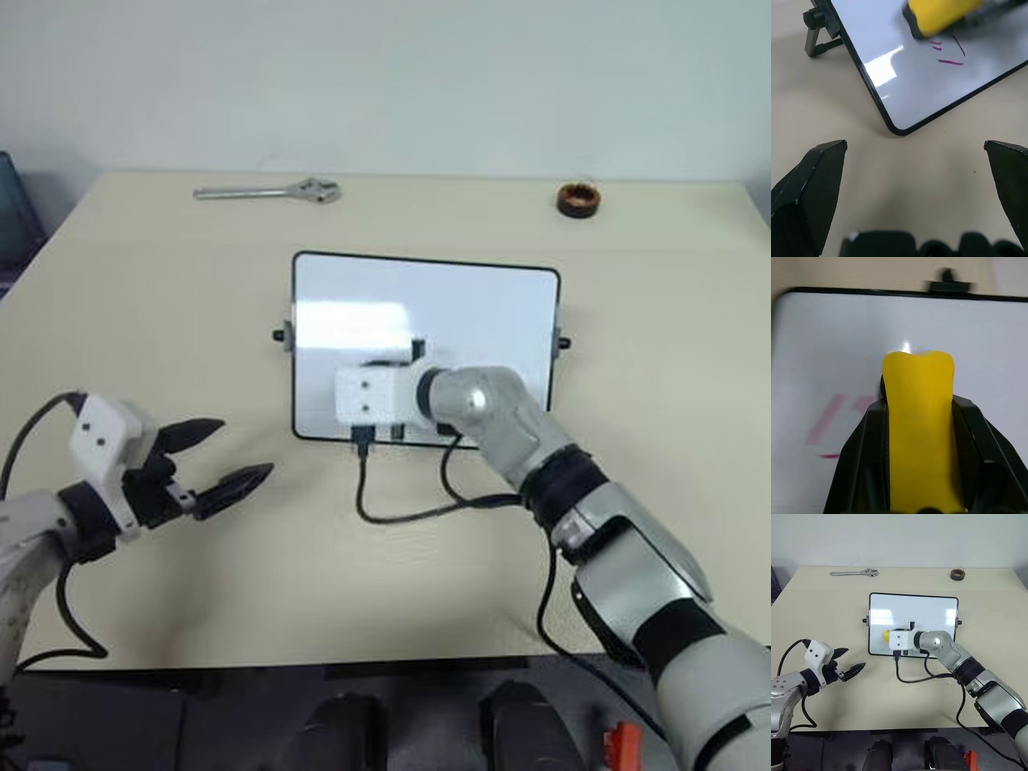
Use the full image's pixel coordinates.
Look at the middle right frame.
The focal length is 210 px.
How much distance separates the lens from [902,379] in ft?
0.302

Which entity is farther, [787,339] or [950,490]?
[787,339]

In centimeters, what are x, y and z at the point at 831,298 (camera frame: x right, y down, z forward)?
(-4.2, -5.4, 13.0)

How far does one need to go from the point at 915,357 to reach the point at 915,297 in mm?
60

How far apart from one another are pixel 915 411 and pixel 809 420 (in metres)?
0.057

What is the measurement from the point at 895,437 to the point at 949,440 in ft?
0.070

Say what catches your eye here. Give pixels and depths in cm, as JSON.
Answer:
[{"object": "eraser", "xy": [919, 433], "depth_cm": 8.3}]

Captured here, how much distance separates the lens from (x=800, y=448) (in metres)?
0.103

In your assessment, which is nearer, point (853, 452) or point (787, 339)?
point (853, 452)

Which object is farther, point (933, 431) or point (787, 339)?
point (787, 339)

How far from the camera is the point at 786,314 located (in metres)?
0.124

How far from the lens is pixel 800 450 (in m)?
0.103

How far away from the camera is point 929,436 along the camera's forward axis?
0.083 meters

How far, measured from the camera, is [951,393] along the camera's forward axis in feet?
0.305

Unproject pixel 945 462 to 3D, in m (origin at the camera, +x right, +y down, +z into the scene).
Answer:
(0.017, 0.029, 0.079)

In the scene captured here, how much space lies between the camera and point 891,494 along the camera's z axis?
7.5 centimetres

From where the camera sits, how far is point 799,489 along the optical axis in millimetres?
97
